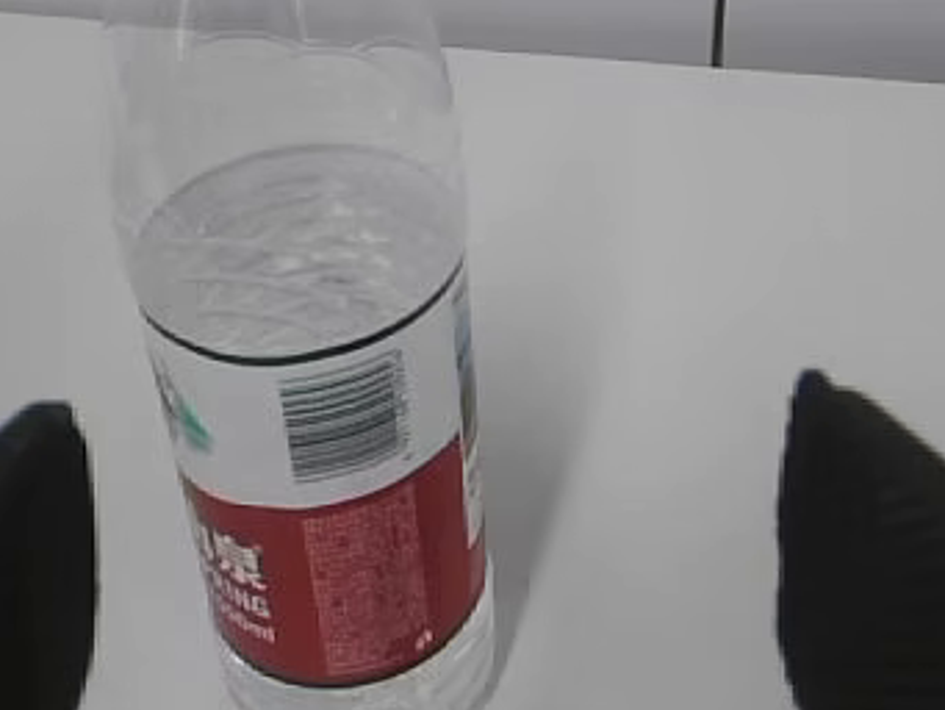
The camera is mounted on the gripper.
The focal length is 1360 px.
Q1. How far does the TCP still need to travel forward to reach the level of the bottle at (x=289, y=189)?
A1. Approx. 10.4 cm

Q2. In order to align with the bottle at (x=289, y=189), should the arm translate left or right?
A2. Left

